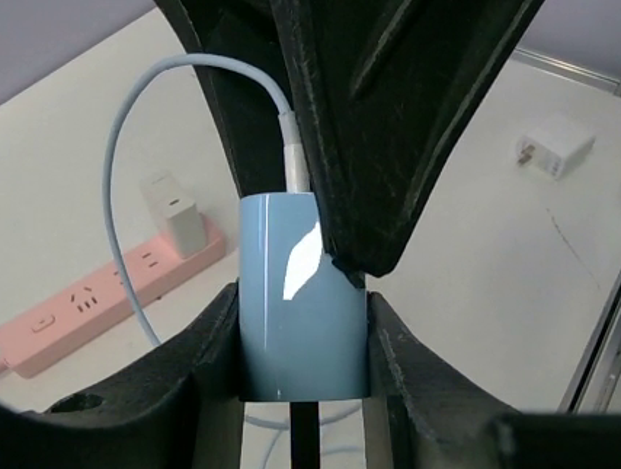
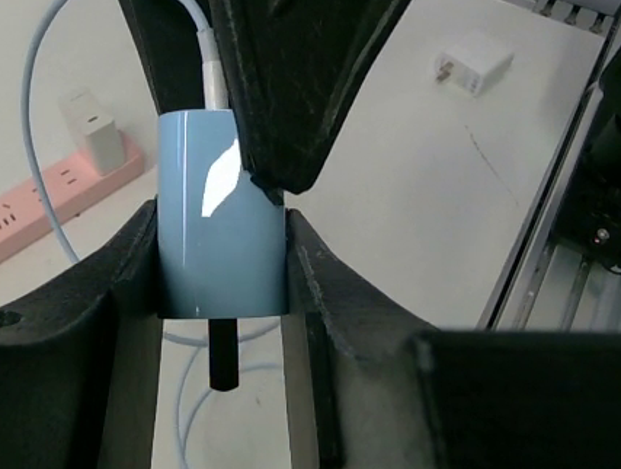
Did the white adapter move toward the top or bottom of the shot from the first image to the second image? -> Top
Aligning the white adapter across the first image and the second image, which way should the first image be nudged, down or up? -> Up
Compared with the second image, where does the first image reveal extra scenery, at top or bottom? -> Top
